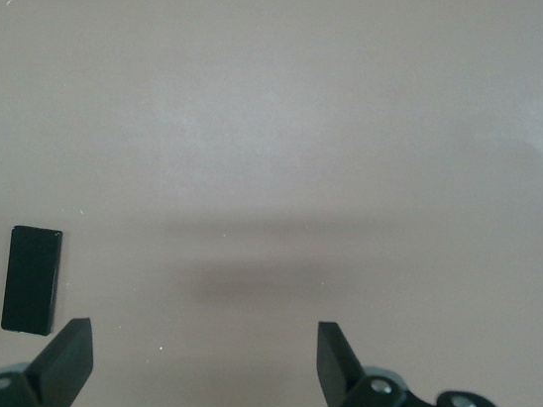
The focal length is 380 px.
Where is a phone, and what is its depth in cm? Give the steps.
Location: (32, 279)
Opposite edges: (26, 332), (37, 228)
Span in the image = sqrt((37 - 26)^2 + (332 - 228)^2) = 105 px
Physical span ≈ 15.8 cm
Depth = focal length * physical span / span in the image = 380 * 15.8 / 105 = 57.2 cm
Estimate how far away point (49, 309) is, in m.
0.561
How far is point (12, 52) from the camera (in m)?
0.549
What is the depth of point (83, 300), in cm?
57.0
